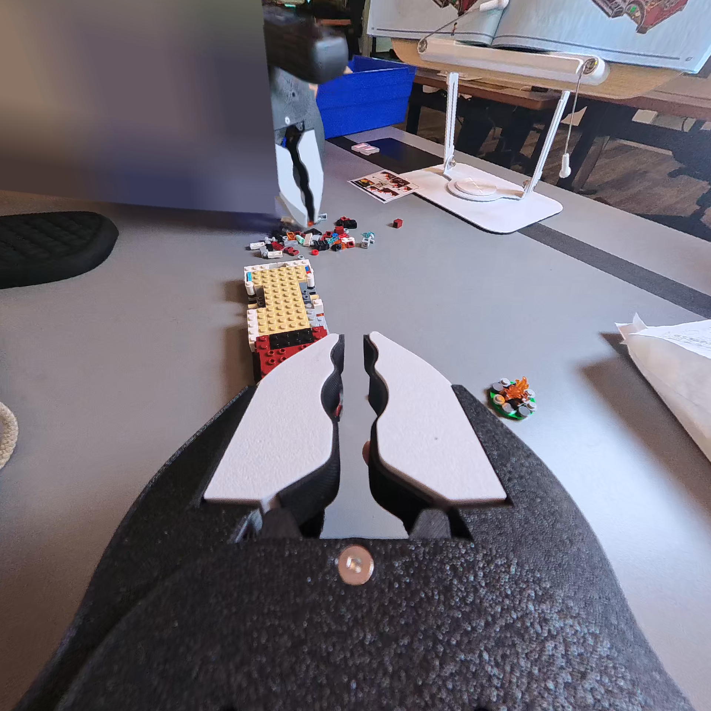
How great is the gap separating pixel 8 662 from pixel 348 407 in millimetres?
195

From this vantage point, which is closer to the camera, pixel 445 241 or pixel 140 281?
pixel 140 281

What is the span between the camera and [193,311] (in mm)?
278

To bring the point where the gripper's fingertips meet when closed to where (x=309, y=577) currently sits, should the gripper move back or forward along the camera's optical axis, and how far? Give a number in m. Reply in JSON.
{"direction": "back", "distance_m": 0.096}

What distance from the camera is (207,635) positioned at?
42mm

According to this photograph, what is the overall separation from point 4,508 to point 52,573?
0.177ft

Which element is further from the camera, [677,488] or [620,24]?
[620,24]

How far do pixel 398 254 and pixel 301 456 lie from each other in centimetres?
32.2

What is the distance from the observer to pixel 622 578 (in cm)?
15.6

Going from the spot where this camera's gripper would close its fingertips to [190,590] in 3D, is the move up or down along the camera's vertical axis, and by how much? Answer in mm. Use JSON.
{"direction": "down", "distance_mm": 45}

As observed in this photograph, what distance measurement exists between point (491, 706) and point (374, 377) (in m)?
0.075

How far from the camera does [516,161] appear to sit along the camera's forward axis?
2.199 meters

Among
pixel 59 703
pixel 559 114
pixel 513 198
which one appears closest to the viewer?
pixel 59 703

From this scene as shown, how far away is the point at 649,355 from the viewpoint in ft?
0.723

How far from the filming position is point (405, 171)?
0.530m

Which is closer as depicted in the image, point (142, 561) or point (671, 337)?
point (142, 561)

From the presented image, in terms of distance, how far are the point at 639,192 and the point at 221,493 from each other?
11.786ft

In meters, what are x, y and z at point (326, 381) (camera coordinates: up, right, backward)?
(-0.008, -0.010, -0.097)

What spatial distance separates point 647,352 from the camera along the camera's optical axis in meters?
0.220

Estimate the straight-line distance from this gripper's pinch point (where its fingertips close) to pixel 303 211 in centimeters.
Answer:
26.5

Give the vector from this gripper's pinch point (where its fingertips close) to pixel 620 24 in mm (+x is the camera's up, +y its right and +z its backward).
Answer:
(288, 237, -122)

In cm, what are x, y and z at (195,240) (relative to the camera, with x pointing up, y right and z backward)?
(13.8, -19.2, -35.8)

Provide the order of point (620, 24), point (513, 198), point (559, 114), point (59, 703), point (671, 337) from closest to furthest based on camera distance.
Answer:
point (59, 703)
point (671, 337)
point (620, 24)
point (559, 114)
point (513, 198)

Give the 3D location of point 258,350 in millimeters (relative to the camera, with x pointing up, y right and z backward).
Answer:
(4, -70, -216)

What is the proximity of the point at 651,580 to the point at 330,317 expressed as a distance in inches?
10.41

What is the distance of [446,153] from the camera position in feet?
1.577

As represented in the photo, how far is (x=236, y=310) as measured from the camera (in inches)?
11.07
